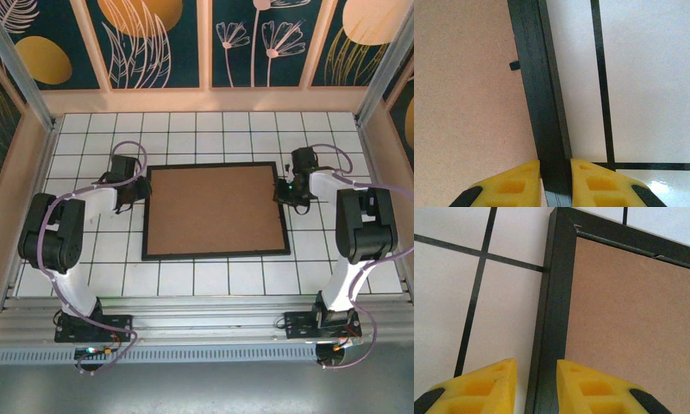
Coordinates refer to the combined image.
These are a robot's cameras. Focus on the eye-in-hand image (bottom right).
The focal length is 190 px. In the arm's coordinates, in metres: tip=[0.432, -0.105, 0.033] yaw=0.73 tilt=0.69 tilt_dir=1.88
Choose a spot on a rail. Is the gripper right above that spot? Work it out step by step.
Rail: pixel (554, 293)
Where the gripper would land: (523, 360)
Offset right in the picture ~ 0.015 m
Offset up in the picture ~ 0.040 m
Picture right, in the arm's axes = (cos(yaw), sin(yaw)) = (cos(0.73), sin(0.73)) = (0.745, 0.667)
Picture up, in the arm's axes = (-sin(yaw), cos(yaw)) = (-0.667, 0.745)
Move = offset right * picture right + offset up * picture up = 0.015 * (0.745, 0.667) + 0.040 * (-0.667, 0.745) = (-0.016, 0.040) m
New position = tip + move = (0.432, -0.105) + (-0.016, 0.040) = (0.416, -0.065) m
Distance to move = sqrt((-0.016)**2 + 0.040**2) = 0.043 m
Lined up (within 0.02 m)? 0.043 >= 0.02, so no
